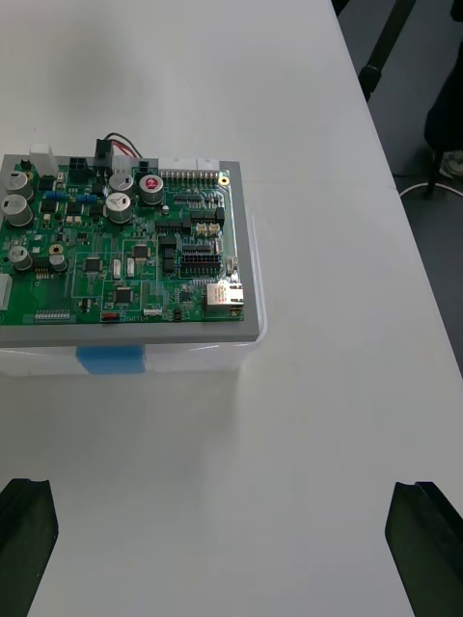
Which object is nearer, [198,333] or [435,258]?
[198,333]

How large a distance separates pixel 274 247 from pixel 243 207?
165 millimetres

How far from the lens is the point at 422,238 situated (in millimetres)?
1500

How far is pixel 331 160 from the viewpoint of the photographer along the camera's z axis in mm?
541

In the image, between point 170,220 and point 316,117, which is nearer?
point 170,220

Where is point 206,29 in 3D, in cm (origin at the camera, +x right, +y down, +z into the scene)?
(-3.4, -49.4, 66.0)

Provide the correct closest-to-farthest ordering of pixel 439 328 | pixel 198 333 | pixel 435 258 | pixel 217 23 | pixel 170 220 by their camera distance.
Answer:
pixel 198 333 → pixel 170 220 → pixel 439 328 → pixel 217 23 → pixel 435 258

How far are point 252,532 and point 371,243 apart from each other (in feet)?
1.170

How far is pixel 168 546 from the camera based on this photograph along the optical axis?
0.316 meters

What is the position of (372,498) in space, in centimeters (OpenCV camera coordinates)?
(13.5, 17.5, 34.7)

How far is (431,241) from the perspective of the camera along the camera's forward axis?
1.500 meters

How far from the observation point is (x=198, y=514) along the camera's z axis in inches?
12.96

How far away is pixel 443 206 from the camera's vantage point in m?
1.589

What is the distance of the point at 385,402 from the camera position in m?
0.389

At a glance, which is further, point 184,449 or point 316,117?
point 316,117

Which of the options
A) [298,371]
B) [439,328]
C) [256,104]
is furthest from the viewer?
[256,104]

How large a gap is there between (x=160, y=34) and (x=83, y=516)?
0.720 meters

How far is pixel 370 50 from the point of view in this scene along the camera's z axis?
2.123 m

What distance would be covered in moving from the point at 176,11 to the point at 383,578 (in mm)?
876

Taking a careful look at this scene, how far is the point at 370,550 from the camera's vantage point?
1.076 feet

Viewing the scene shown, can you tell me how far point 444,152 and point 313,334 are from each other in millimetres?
1538

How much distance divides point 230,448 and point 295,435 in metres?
0.065

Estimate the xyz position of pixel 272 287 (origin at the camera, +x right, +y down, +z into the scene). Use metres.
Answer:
(0.053, -0.025, 0.436)
